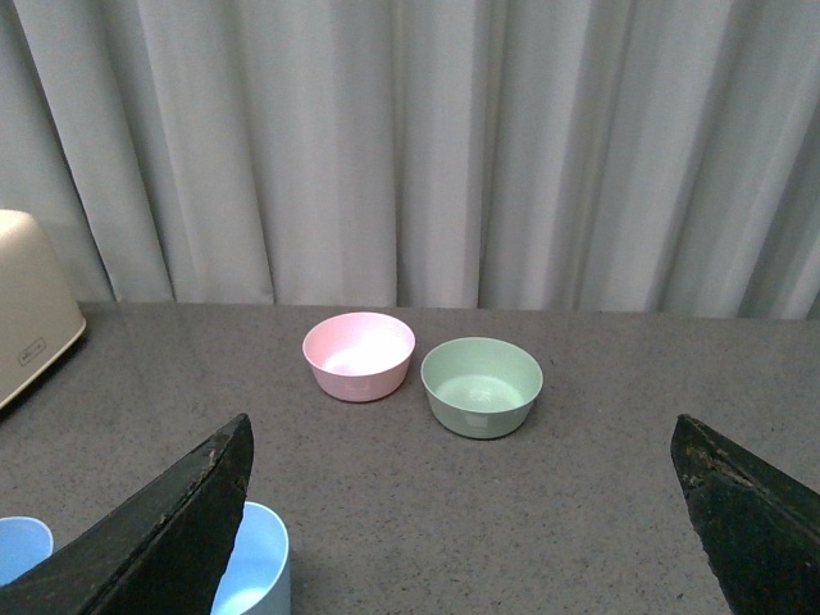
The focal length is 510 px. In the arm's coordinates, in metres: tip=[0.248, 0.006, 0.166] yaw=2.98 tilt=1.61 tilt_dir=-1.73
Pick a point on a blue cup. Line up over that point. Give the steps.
Blue cup: at (27, 541)
Where the gripper would land: below the picture
Error right in the picture ≈ -0.249 m
Error up in the picture ≈ 0.131 m
Picture right, in the arm's axes = (cos(yaw), sin(yaw)) = (cos(2.98), sin(2.98)) = (-0.987, 0.161)
Picture up, in the arm's axes = (-sin(yaw), cos(yaw)) = (-0.161, -0.987)
Move = error right * picture right + error up * picture up = -0.249 * (-0.987, 0.161) + 0.131 * (-0.161, -0.987) = (0.225, -0.169) m
Goal = tip + move = (0.248, 0.006) + (0.225, -0.169) = (0.473, -0.163) m
Length of the move = sqrt(0.225^2 + (-0.169)^2) = 0.281 m
Already lined up (within 0.02 m)? 0.281 >= 0.02, so no
